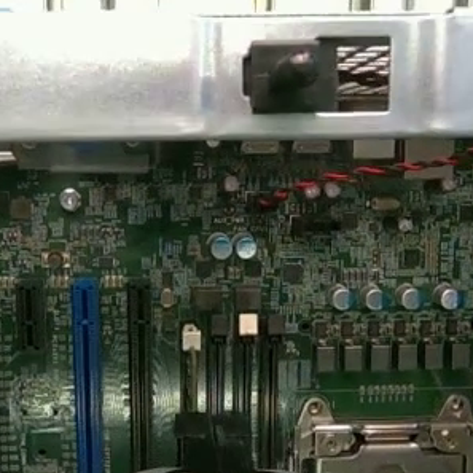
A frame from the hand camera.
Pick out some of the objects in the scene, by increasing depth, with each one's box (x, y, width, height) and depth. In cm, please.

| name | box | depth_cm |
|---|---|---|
| black memory slot | [205, 314, 26, 102] | 22.1 |
| black memory slot | [126, 279, 27, 192] | 22.9 |
| black expansion slot | [14, 279, 32, 73] | 23.0 |
| black memory slot | [256, 315, 27, 153] | 23.5 |

